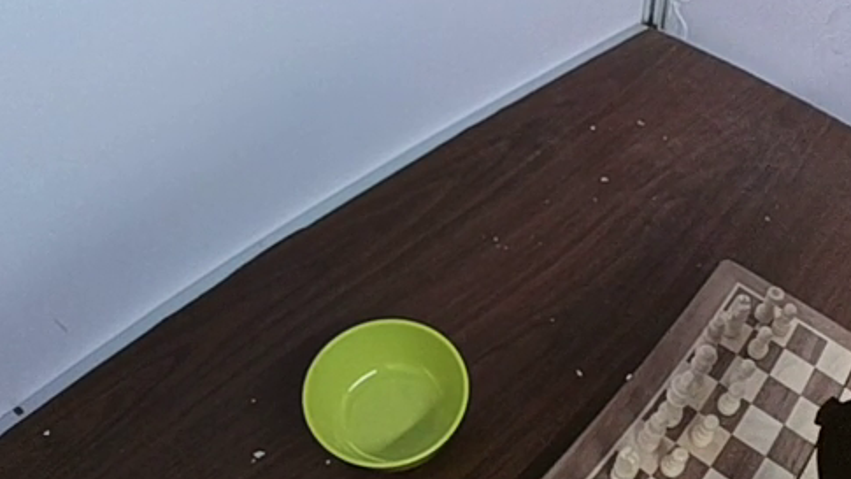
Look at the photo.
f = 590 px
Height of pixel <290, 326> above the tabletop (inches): 0.0
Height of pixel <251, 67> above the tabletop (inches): 6.5
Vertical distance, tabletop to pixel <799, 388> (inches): 1.0
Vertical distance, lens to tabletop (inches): 15.7
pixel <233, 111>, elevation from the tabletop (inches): 5.3
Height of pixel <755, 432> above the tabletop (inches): 1.0
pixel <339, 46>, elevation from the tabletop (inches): 5.7
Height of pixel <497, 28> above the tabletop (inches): 3.3
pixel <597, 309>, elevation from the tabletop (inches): 0.0
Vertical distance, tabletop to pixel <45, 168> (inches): 7.0
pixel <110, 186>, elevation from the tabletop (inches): 5.2
